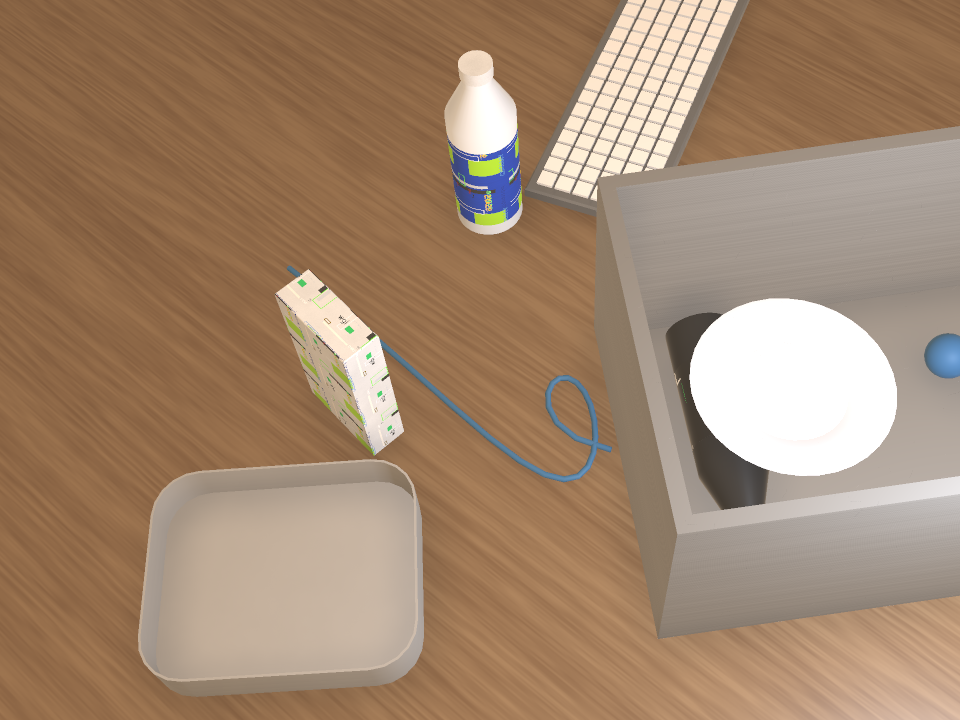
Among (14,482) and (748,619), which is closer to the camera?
(748,619)

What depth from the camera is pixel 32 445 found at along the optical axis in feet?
3.623

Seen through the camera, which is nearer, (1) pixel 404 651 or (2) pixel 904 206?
(1) pixel 404 651

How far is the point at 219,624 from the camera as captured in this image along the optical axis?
1002 mm

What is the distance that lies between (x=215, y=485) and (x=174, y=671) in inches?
6.32

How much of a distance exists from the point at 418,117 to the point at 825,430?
0.549 meters

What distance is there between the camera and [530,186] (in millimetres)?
1199

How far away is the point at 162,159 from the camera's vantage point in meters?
1.269

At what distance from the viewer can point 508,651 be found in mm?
977

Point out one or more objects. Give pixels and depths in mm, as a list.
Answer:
- bottle (483, 148): 1079 mm
- tray (283, 579): 1018 mm

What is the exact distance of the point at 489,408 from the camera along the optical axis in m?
1.091

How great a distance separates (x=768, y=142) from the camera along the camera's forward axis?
1.224 metres

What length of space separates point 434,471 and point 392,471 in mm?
47

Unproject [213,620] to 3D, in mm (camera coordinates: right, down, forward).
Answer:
(-222, 217, 1004)

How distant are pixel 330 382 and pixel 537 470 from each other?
0.195 metres

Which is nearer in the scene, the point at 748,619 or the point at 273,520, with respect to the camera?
the point at 748,619

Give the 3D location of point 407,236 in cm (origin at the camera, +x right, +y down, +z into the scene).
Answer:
(-7.2, -12.2, 119.6)

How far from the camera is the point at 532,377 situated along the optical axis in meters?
1.104
